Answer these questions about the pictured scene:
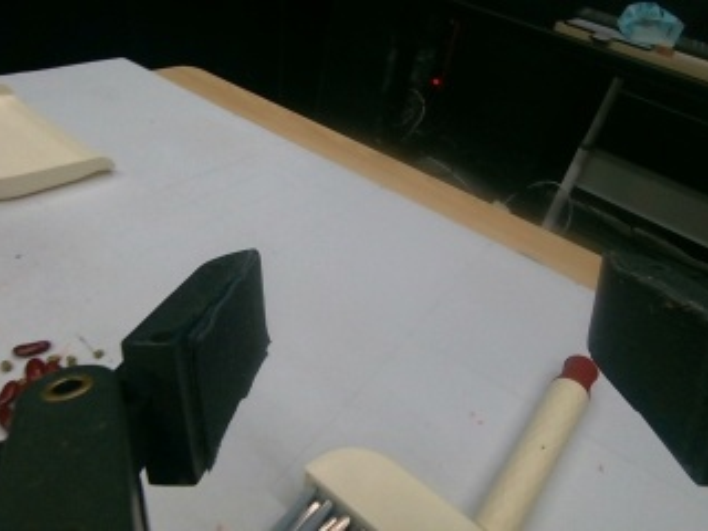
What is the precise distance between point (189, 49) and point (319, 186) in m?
1.232

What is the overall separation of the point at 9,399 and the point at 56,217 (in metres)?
0.160

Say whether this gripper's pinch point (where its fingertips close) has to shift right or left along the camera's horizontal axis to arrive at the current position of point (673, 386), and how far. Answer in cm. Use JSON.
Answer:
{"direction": "right", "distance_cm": 3.3}

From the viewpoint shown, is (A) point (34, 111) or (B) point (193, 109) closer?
(A) point (34, 111)

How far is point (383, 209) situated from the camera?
43.7 centimetres

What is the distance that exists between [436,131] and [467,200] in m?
1.576

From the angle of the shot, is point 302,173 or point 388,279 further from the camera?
point 302,173

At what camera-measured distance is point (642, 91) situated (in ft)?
4.426

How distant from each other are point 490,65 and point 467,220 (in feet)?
4.861

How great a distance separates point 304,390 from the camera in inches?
10.73

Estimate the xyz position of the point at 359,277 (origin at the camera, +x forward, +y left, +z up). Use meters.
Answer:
(0.357, -0.005, -0.009)

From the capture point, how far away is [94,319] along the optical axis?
0.291 metres

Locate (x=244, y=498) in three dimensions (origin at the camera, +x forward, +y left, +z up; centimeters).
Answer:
(22.2, 4.9, -10.6)

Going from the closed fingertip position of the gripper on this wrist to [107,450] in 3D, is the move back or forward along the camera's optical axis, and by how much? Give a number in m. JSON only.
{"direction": "back", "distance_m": 0.056}

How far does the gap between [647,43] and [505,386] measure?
1.111 m

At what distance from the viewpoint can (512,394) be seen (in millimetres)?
290

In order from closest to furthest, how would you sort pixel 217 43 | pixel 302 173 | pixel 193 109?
pixel 302 173 → pixel 193 109 → pixel 217 43

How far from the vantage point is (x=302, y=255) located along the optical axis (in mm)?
367

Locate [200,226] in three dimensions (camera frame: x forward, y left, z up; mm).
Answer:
(376, 116, 29)

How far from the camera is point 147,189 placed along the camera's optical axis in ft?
1.329

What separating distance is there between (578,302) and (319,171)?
264mm

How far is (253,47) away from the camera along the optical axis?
1600mm

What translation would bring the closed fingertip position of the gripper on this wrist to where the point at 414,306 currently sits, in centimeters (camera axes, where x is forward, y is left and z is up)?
(23.0, -2.6, -2.3)

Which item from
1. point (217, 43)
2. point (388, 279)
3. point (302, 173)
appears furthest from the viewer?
point (217, 43)

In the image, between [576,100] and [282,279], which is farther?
[576,100]

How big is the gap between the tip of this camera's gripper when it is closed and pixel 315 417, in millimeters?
171

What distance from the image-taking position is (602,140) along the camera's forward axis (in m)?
1.482
